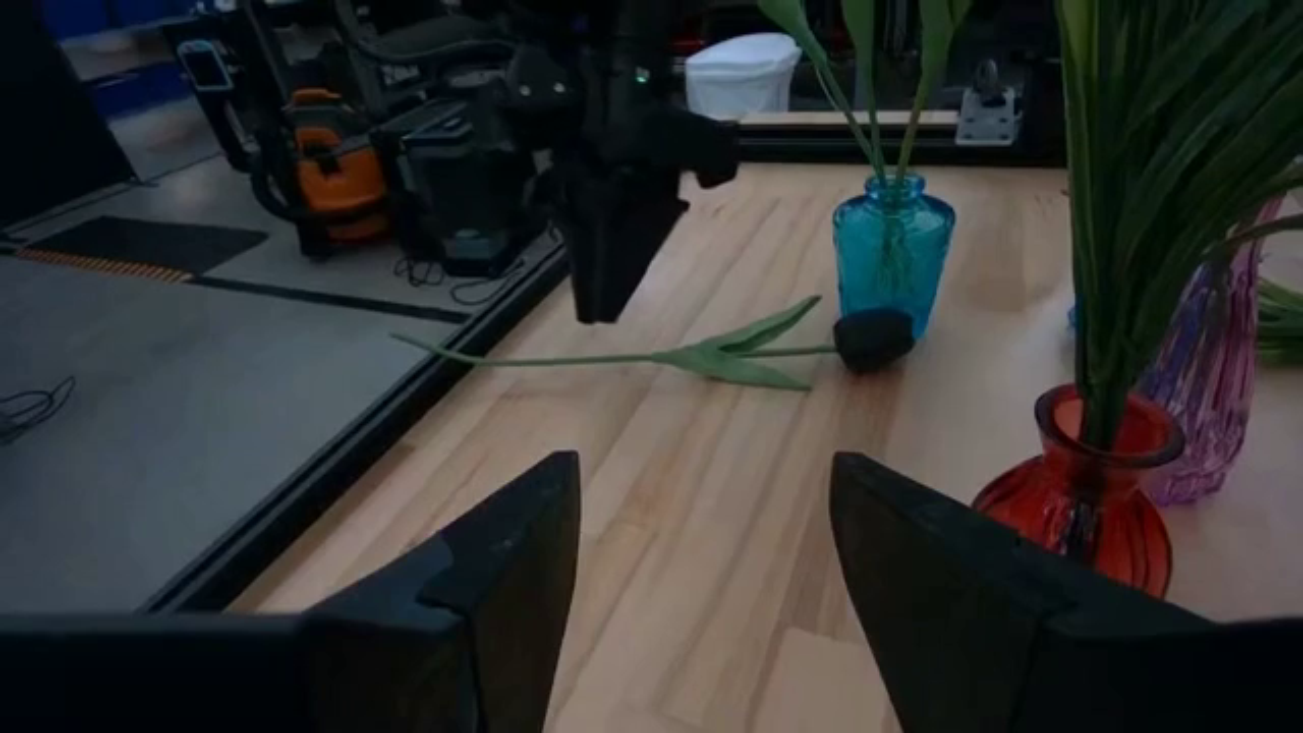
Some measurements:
How far back from the lens is the leaf near <699, 359>? Roughly is fine. 17 inches
How far back from the lens is the red vase near <1069, 497>? Roughly is fine. 8 inches
How far back from the lens is the teal vase near <892, 224>? Roughly is fine. 15 inches
How far back from the lens is the dark tulip near <876, 332>? Roughly is fine. 15 inches
need width of the dark tulip near <876, 332>
Roughly is fine. 2 inches
